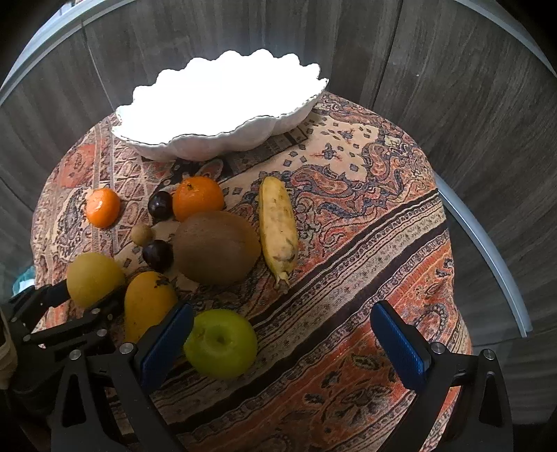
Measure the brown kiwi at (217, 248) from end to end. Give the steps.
Physical size ≈ 5.1 cm
Endpoints: (217, 211), (217, 284)
Size in the image = 284 − 211 = 73 px
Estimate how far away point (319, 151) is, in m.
0.233
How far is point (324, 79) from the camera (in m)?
0.198
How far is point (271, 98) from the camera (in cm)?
26.6
